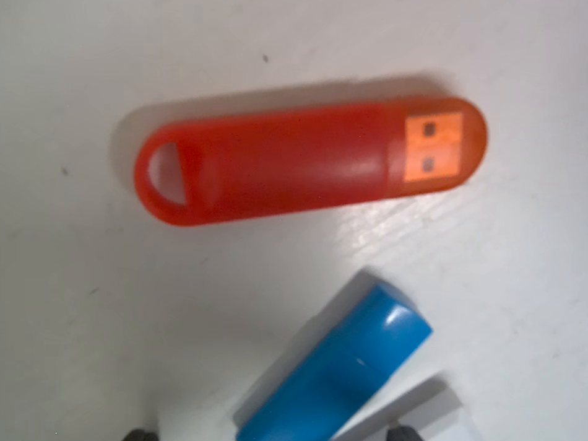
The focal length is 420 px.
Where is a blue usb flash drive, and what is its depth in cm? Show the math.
Location: (375, 339)
Edge pixels: (301, 363), (355, 413)
Size in the image = √((355 − 301)² + (413 − 363)²) = 74 px
Actual size ≈ 1.7 cm
Depth = focal length × actual size / size in the image = 420 × 1.7 / 74 = 9.6 cm
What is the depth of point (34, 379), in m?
0.090
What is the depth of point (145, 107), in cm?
7.3
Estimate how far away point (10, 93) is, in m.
0.069
